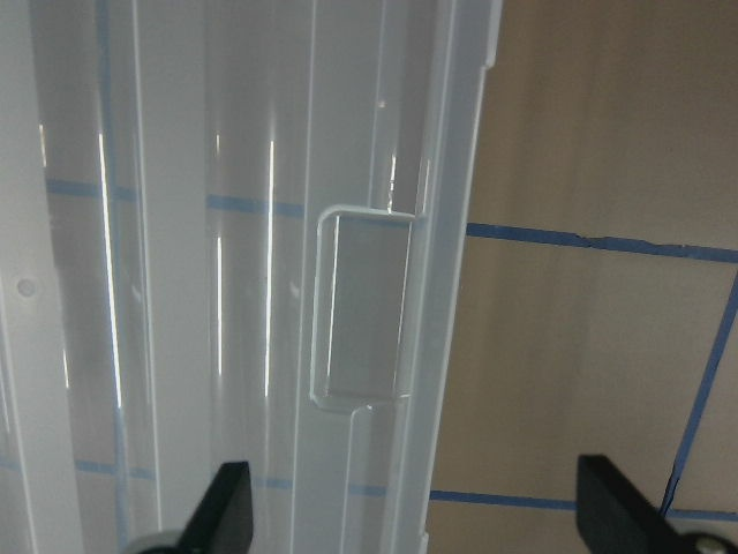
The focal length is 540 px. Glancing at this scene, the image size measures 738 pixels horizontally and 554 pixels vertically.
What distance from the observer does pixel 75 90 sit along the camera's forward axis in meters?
0.360

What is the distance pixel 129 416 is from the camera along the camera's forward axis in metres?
0.438

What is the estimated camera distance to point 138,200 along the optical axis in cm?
38.4

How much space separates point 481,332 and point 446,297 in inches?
8.58

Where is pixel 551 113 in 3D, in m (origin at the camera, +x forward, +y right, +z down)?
(0.369, 0.124, -0.113)

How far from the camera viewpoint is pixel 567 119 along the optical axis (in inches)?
14.59

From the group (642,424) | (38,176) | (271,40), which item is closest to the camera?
(271,40)

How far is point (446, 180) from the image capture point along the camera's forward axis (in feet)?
0.628

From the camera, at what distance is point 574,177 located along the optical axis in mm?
383

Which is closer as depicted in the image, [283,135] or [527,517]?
[283,135]

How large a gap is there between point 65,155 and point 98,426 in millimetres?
219

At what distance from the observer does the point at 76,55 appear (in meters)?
0.353

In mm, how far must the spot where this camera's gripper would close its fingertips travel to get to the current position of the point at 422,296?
75

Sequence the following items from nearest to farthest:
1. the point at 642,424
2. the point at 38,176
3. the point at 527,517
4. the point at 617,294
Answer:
1. the point at 38,176
2. the point at 617,294
3. the point at 642,424
4. the point at 527,517

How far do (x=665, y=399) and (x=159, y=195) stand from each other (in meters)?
0.428

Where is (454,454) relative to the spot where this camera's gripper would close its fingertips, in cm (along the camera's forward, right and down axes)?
(29.4, 5.9, 9.2)

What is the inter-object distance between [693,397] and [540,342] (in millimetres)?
142

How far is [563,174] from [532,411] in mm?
193

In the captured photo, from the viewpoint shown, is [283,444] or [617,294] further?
[283,444]

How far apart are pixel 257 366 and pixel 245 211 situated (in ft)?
0.408

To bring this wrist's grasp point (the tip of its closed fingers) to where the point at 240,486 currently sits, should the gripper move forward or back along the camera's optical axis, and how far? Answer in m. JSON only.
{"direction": "back", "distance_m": 0.027}

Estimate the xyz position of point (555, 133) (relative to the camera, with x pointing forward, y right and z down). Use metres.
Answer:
(0.374, 0.128, -0.100)

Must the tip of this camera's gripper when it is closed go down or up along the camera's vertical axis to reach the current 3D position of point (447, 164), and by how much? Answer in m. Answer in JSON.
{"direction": "up", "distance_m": 0.097}

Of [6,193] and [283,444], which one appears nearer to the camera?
[6,193]

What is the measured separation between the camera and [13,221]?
0.385m

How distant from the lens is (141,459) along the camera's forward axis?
17.78 inches

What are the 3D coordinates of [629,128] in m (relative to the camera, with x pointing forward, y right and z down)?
(0.373, 0.179, -0.103)
